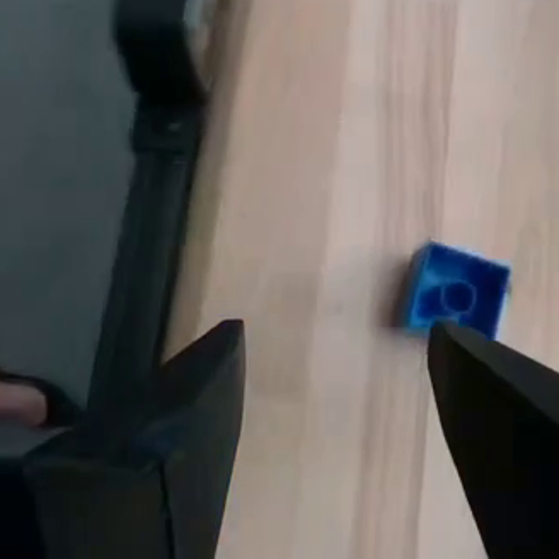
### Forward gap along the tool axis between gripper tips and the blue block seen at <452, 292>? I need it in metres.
0.084 m

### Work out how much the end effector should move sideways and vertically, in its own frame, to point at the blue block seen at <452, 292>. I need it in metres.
Right 0.046 m, then down 0.026 m

